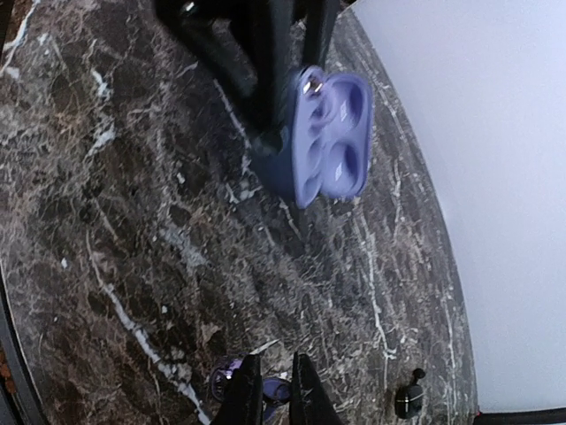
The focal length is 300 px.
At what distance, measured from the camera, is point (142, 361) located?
163mm

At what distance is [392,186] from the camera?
45.0 cm

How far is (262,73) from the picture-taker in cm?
10.8

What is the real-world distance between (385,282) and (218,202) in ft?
0.797

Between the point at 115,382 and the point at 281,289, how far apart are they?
152mm

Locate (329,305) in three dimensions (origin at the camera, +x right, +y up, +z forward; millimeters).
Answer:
(54, -90, 284)

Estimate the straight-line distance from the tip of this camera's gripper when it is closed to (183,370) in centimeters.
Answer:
11.7

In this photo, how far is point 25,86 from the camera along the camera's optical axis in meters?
0.151

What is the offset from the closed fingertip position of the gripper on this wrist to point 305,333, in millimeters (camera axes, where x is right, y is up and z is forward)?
(27, -55, 161)

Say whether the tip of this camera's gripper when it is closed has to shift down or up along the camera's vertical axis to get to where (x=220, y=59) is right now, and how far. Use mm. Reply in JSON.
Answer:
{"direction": "up", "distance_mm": 115}

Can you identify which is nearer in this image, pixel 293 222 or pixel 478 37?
pixel 293 222

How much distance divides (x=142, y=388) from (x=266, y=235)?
0.156 meters

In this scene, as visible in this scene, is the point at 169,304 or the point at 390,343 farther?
the point at 390,343

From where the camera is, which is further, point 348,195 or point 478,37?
point 478,37

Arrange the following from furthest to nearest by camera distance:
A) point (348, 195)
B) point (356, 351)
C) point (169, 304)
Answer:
point (356, 351)
point (169, 304)
point (348, 195)

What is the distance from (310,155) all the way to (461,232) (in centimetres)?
61.8

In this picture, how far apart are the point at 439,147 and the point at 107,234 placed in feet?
2.195

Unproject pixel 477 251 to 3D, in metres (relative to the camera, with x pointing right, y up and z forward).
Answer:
(0.454, -0.086, 0.572)

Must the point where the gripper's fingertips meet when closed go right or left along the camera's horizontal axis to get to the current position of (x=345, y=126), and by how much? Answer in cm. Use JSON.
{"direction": "right", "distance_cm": 3.3}

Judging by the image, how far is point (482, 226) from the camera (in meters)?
0.559

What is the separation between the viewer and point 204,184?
9.13 inches

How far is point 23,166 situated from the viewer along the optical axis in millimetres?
144

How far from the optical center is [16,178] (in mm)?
139

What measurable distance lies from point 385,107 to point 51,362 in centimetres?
60.9

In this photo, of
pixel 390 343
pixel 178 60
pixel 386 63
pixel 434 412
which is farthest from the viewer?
pixel 386 63

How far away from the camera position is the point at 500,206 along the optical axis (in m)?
0.525

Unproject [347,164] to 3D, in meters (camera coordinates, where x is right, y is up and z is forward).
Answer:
(0.036, 0.024, 0.145)
